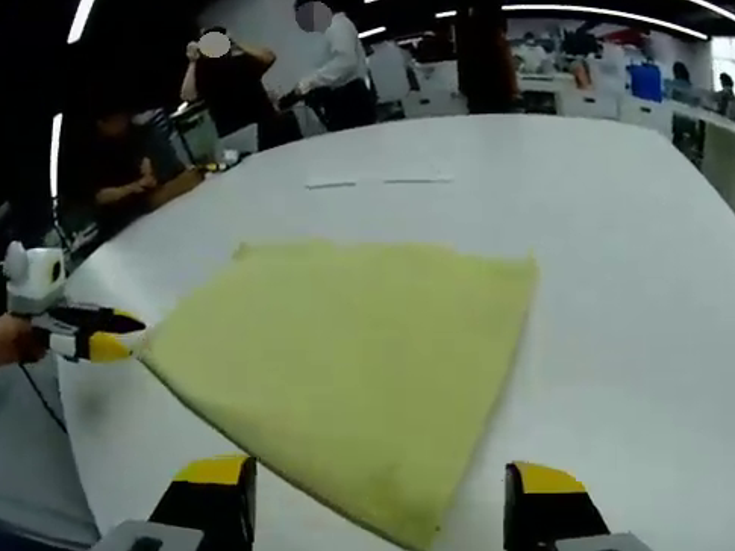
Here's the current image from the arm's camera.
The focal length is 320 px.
the spot at pixel (255,418) camera depth (centimetres):
19.5
the spot at pixel (640,410) camera depth (centimetres):
11.8
the spot at pixel (452,70) camera depth (centimetres):
204.4
the spot at pixel (256,371) camera depth (centimetres):
23.1
the spot at pixel (220,447) camera depth (centimetres):
18.1
the spot at pixel (97,323) camera depth (centimetres):
28.4
the spot at pixel (452,312) observed depth (centimetres):
22.1
